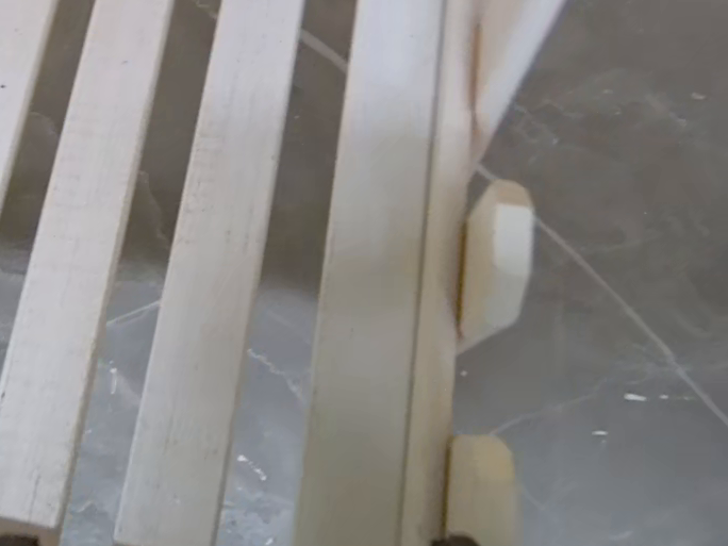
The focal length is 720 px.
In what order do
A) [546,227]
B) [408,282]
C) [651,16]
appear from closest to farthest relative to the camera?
[408,282], [546,227], [651,16]

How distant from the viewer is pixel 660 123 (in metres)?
0.307

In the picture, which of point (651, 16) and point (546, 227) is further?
point (651, 16)

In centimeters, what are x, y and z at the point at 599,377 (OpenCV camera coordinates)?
(8.0, 3.2, 28.7)

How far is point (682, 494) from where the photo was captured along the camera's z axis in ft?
0.923

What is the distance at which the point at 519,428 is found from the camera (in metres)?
0.282

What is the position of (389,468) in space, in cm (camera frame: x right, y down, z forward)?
(0.3, 3.2, 14.1)

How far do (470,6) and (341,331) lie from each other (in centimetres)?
6.9

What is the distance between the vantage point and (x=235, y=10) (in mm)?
162

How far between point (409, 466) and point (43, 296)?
0.261ft

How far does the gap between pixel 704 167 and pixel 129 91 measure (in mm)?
234

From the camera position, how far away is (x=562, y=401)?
0.284 metres

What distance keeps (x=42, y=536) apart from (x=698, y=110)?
280 mm

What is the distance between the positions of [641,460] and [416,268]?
0.548 ft

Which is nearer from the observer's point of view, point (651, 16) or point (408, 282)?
point (408, 282)

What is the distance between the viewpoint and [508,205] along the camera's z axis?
12.6 centimetres

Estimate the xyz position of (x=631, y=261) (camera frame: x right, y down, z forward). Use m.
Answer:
(0.096, -0.007, 0.296)

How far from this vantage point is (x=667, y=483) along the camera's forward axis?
11.08 inches

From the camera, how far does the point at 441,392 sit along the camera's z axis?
5.51 inches

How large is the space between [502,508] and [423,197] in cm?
5.6

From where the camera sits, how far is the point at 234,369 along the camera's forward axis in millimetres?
144

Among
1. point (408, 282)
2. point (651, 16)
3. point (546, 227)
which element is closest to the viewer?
point (408, 282)

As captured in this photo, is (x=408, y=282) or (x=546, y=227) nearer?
(x=408, y=282)
